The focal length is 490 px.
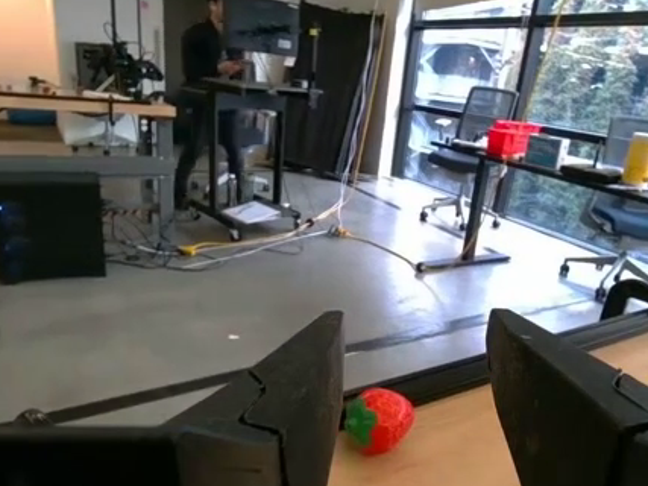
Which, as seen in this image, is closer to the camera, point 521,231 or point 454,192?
point 521,231

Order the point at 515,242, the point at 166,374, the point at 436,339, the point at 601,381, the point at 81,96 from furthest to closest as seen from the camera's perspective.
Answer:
the point at 515,242 > the point at 81,96 > the point at 436,339 > the point at 166,374 > the point at 601,381

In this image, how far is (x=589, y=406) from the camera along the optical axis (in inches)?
2.43

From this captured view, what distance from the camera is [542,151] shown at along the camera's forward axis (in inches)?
89.59

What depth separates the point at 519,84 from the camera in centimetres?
398.9

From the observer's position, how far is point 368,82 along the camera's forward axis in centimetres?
477.6

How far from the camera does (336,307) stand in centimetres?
244.5

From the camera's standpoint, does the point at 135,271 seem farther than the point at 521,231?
No

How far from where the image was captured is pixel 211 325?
2165 millimetres

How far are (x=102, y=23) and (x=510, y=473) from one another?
177.66 inches

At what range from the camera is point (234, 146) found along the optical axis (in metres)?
3.454

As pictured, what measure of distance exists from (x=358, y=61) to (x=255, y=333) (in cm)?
341.8

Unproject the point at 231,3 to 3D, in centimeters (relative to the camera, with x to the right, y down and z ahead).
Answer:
(-51.8, -135.8, 286.1)

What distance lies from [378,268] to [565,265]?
1.314 m

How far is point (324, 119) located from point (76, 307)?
10.799 feet

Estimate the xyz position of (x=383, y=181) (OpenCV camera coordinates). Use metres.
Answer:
(0.642, -0.655, 5.231)

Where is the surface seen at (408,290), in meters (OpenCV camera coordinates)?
(0.477, 0.266, 2.703)

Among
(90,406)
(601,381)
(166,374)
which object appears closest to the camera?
(601,381)

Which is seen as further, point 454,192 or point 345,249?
point 454,192

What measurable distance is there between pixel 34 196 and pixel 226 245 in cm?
103.8

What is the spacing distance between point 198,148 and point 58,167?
975 millimetres

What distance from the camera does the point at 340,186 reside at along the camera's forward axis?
4.810 metres

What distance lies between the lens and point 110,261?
8.974 ft
